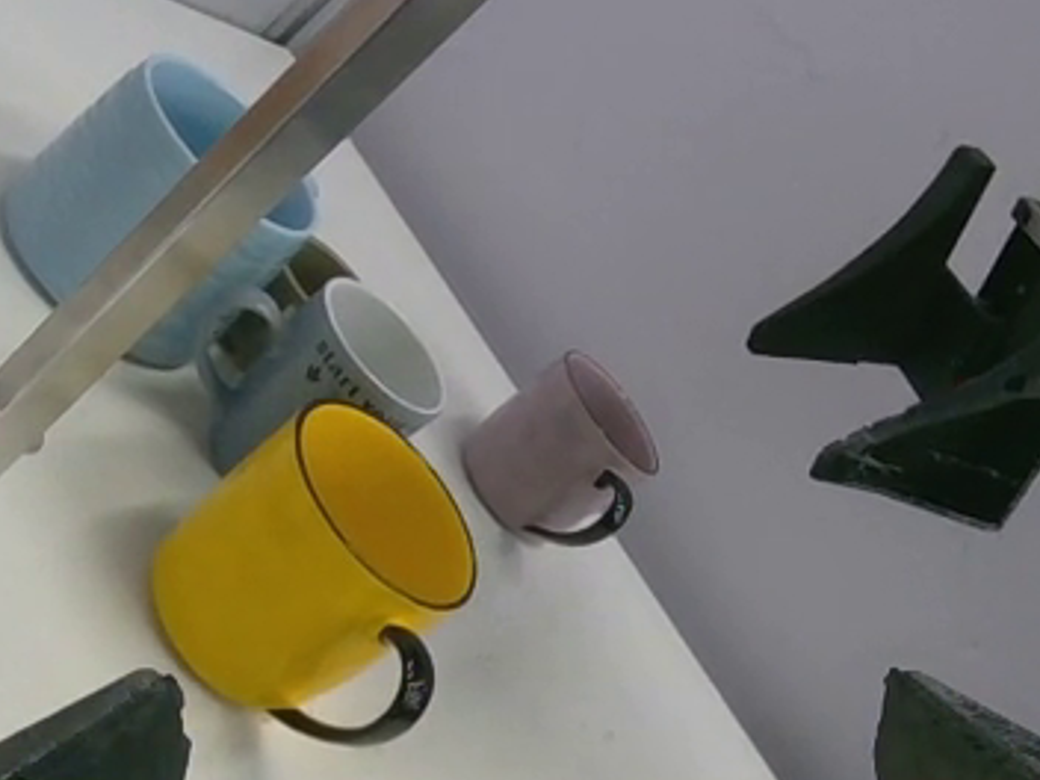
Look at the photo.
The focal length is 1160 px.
1. Scanning the photo from top to bottom, do you reach the light blue mug at pixel (128, 149) before the lilac mug at pixel (568, 438)?
yes
2. Which way does the light blue mug at pixel (128, 149) travel if it's shoved outward, away from the photo's middle, left or right?
left
3. If the yellow mug at pixel (326, 553) were picked up and set down right beside the lilac mug at pixel (568, 438), would it have moved mostly away from the camera or toward the camera?
away from the camera
4. Is it wrong to say the light blue mug at pixel (128, 149) isn't to the left of the yellow mug at pixel (326, 553)?
yes
5. Ranking the objects by how close they appear to the image's bottom edge, closest first, does the lilac mug at pixel (568, 438) rank above the light blue mug at pixel (128, 149)?
yes
6. After a 90-degree counterclockwise rotation of the image, is the lilac mug at pixel (568, 438) positioned below or above the yellow mug at pixel (326, 553)?
above
